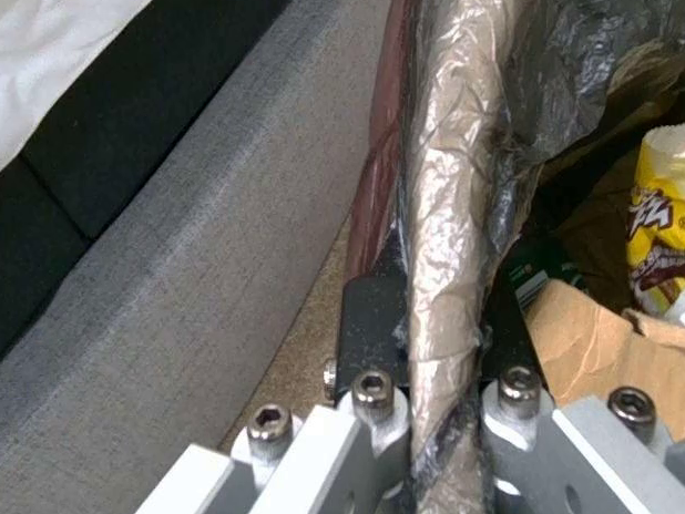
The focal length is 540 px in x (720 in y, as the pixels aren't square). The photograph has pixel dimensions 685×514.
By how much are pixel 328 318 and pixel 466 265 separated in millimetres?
405

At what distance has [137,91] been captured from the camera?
12.78 inches

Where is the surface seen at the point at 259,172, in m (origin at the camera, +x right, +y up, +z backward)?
(-0.061, 0.048, -0.406)

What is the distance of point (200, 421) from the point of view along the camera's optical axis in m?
0.432

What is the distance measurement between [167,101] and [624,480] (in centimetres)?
32.4

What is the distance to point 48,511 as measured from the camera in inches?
13.82

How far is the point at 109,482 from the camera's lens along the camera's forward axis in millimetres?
379

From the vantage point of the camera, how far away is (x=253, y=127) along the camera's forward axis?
0.393 meters

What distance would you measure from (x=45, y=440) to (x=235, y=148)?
7.04 inches

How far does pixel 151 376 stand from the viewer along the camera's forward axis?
0.380 metres

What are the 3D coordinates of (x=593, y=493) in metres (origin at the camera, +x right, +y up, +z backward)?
(0.036, -0.025, -0.076)

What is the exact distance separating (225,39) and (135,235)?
0.113 metres

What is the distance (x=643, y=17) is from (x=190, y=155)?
0.956 ft

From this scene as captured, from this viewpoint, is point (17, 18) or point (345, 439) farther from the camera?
point (17, 18)

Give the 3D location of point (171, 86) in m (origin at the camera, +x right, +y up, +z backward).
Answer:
(-0.107, 0.080, -0.342)

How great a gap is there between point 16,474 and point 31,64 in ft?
0.618

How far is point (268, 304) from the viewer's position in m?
0.458

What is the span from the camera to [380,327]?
0.119 metres

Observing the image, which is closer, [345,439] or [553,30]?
[345,439]

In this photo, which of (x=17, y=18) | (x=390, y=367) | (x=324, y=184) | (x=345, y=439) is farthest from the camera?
(x=324, y=184)

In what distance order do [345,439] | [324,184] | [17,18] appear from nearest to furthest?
[345,439] → [17,18] → [324,184]

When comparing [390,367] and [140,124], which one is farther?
[140,124]

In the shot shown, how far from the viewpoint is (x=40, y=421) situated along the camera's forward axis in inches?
12.97
